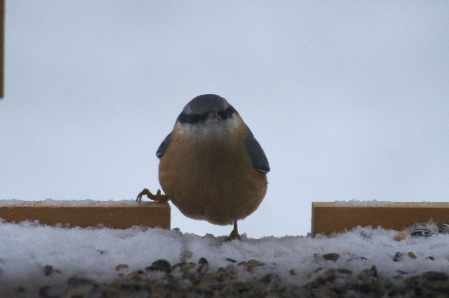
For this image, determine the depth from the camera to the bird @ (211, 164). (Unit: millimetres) 365
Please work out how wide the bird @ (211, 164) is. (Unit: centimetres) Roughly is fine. 8
